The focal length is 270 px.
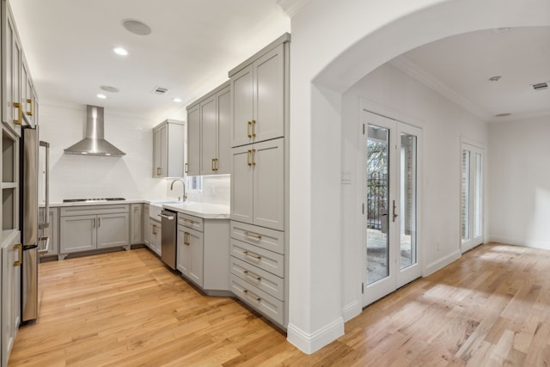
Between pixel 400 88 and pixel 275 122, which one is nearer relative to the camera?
pixel 275 122

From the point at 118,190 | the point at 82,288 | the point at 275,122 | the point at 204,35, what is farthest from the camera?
the point at 118,190

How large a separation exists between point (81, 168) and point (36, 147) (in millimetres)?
3314

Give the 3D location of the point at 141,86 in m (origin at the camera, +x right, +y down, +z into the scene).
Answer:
(-2.06, -1.50, 4.11)

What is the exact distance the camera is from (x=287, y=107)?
2.19 metres

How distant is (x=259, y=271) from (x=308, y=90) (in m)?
1.63

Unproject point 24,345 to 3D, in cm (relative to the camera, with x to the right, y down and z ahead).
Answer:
(-197, 128, 210)

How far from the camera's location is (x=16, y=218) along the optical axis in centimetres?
216

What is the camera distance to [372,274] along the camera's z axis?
9.46 feet

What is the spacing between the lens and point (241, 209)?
270cm

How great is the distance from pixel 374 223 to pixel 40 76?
16.0 feet

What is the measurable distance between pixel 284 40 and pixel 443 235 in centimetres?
361

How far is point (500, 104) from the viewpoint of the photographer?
4.74m

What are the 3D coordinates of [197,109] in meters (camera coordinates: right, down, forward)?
(-1.13, -1.07, 3.86)

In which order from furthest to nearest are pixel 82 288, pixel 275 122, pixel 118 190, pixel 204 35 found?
pixel 118 190 → pixel 82 288 → pixel 204 35 → pixel 275 122

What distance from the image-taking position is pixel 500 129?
18.8 feet

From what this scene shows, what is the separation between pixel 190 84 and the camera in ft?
13.3

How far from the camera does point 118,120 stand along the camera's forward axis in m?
5.48

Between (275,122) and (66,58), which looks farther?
(66,58)

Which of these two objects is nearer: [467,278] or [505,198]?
[467,278]

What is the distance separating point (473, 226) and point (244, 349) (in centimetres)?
537

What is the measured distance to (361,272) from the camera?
8.55ft

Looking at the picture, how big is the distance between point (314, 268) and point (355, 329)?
804 mm
